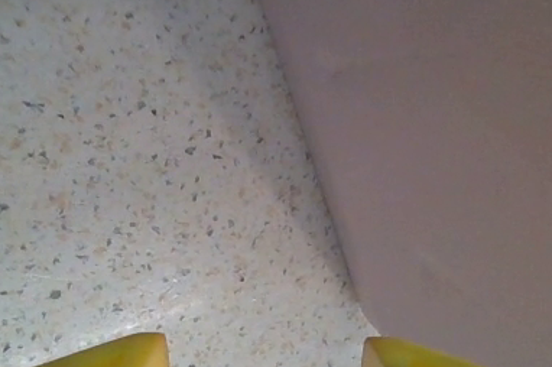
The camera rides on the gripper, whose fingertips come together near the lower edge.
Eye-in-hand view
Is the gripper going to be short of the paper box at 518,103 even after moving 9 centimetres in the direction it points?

No.

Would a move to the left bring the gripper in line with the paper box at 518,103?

No.

